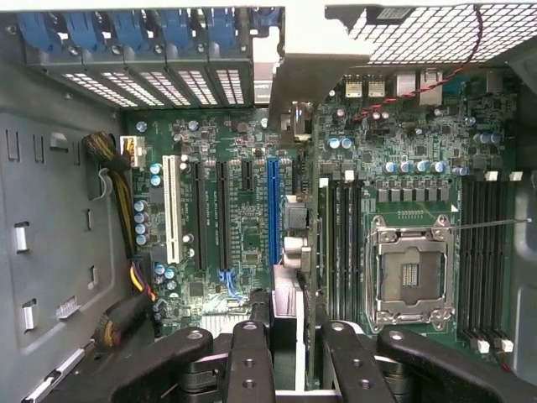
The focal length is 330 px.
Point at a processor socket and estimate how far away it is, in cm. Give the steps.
Pixel: (409, 260)
Edges: (408, 228), (409, 324)
Span in the image = sqrt((409 - 408)^2 + (324 - 228)^2) = 96 px
Physical span: about 8.3 cm
Depth = focal length * physical span / span in the image = 330 * 8.3 / 96 = 28.5 cm
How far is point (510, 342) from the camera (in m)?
0.273
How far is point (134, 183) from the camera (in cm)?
26.9
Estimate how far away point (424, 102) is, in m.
0.242
